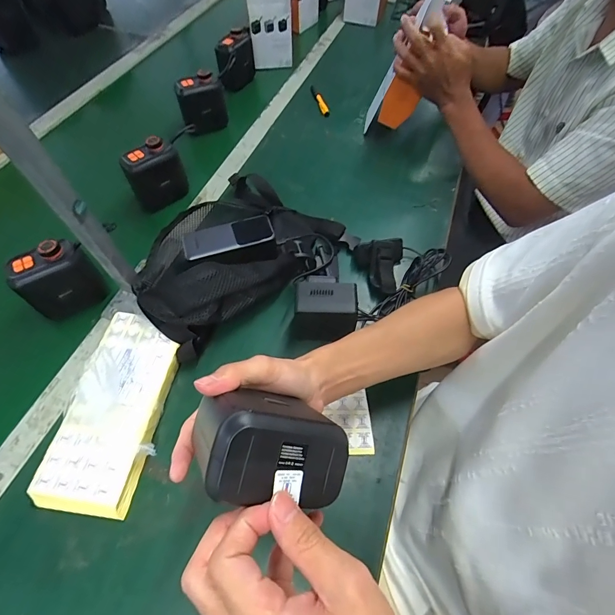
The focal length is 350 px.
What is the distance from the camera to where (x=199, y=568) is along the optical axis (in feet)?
0.60

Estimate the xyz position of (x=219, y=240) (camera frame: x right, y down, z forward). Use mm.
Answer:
(-127, -96, 503)

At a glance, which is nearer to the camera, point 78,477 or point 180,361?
point 78,477

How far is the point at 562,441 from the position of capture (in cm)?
25.6

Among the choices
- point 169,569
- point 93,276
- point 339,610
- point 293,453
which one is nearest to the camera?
point 339,610

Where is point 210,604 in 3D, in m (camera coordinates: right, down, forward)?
(-0.048, 0.147, 0.173)

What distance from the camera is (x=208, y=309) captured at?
0.42m

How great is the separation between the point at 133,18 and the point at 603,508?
5.332 feet

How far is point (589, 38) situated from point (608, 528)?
2.333 ft

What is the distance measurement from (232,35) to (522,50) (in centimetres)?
60.4

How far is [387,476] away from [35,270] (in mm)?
487

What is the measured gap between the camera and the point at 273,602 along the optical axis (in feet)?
0.52

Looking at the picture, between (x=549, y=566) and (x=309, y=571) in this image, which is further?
(x=549, y=566)

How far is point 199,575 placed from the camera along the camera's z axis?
18.1 cm

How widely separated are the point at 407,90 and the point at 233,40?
43.1 centimetres

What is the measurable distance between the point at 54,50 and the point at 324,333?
1.13m

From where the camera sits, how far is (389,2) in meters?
0.99

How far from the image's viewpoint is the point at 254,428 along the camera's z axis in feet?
0.66

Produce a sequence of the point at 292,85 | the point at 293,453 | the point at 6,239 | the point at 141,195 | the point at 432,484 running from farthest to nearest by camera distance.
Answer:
the point at 292,85, the point at 6,239, the point at 141,195, the point at 432,484, the point at 293,453

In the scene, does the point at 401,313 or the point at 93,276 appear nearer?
the point at 401,313

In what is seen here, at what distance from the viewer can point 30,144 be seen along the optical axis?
0.31m

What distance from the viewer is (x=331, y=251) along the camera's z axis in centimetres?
51.6

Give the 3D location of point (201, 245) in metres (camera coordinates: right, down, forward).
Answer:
(-0.151, -0.087, 0.497)
